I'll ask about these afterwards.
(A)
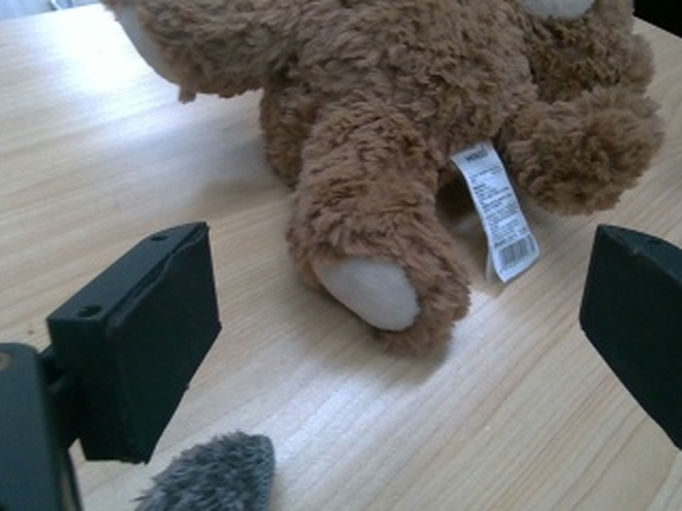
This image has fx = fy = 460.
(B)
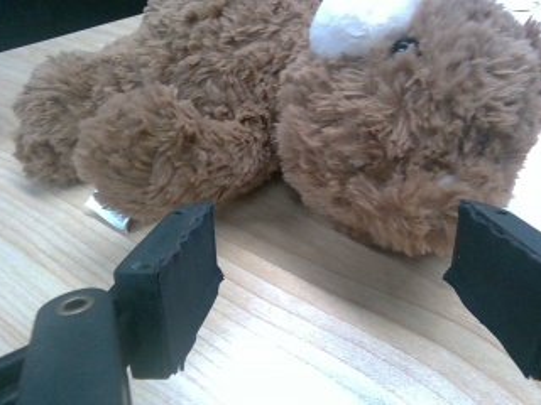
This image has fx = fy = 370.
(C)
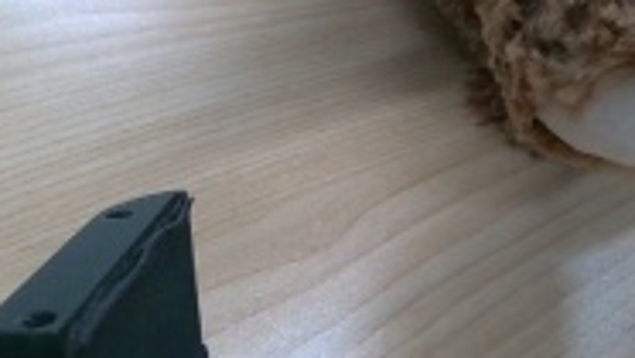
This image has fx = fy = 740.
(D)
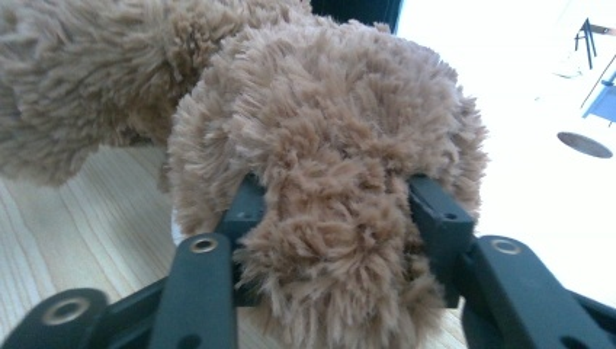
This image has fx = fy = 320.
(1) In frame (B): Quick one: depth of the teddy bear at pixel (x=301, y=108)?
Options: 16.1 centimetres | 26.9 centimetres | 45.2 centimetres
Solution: 16.1 centimetres
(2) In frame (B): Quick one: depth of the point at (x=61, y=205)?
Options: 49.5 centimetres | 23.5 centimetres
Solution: 23.5 centimetres
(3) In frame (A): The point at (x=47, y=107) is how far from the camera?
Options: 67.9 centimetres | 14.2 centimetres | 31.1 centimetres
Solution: 31.1 centimetres
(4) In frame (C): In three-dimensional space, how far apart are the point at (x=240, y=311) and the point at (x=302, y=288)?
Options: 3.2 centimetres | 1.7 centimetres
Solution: 1.7 centimetres
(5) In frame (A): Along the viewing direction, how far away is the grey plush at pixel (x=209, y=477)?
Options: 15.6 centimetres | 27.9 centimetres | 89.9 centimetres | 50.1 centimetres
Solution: 15.6 centimetres
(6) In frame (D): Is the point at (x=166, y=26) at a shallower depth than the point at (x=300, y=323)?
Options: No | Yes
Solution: No
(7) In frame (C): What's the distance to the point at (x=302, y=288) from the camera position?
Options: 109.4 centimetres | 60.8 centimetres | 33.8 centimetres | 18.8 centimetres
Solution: 18.8 centimetres
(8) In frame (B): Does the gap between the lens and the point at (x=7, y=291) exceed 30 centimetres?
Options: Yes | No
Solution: No
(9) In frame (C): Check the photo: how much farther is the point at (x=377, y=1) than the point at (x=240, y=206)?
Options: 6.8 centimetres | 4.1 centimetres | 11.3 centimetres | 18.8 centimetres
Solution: 6.8 centimetres
